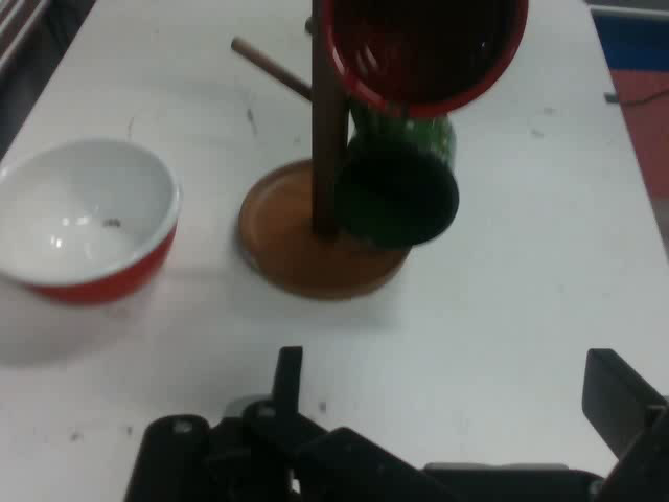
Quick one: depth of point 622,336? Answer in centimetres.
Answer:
It's roughly 48.0cm from the lens.
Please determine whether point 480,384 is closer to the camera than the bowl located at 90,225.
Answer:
yes
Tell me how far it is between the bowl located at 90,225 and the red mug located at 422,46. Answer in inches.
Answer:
~12.3in
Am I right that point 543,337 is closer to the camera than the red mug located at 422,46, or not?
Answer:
no
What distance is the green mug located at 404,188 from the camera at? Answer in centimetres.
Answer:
Roughly 45.2cm from the viewpoint.
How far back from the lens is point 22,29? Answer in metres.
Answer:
It's 0.842m away.
